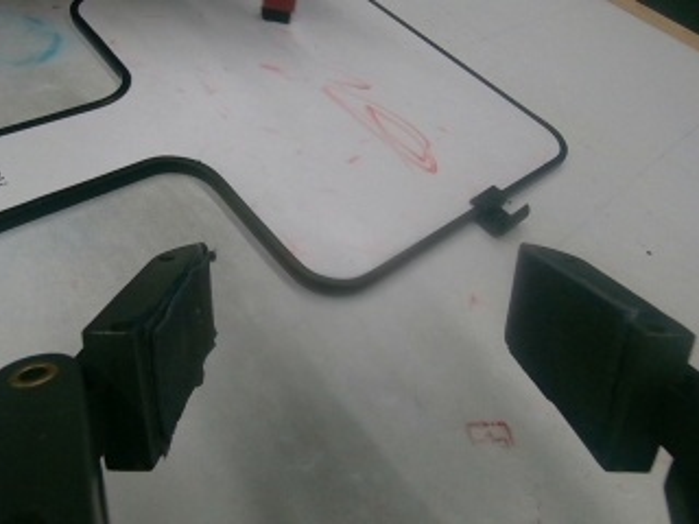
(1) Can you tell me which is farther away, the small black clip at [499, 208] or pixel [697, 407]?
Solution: the small black clip at [499, 208]
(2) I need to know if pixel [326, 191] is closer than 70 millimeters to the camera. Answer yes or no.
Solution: no
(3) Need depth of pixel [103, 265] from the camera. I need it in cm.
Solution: ~14 centimeters
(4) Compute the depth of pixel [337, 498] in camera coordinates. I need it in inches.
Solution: ~5 inches
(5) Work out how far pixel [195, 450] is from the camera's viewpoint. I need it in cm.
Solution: ~12 centimeters
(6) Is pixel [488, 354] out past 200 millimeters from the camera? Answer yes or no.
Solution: no
